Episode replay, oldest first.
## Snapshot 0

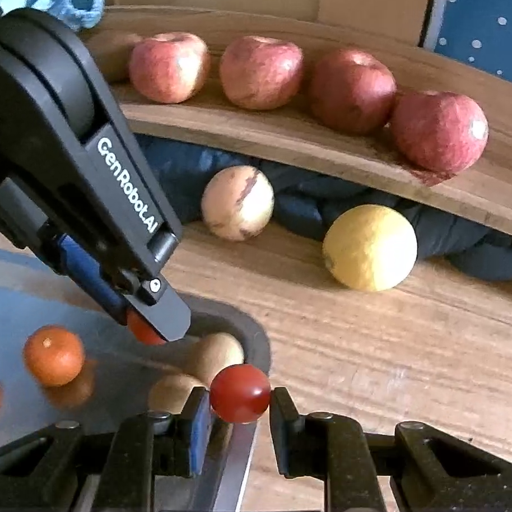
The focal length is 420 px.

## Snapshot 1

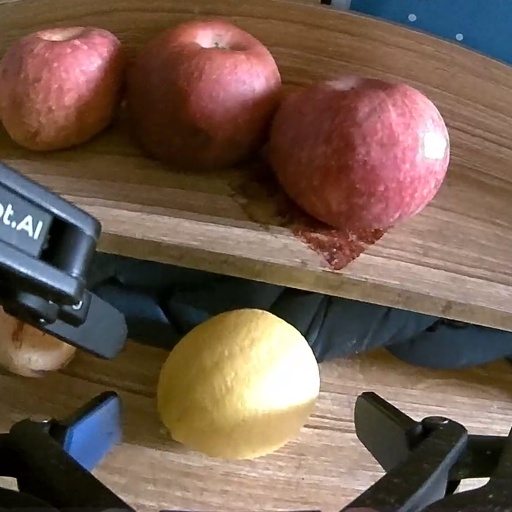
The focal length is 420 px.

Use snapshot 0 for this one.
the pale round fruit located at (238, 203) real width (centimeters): 5.0
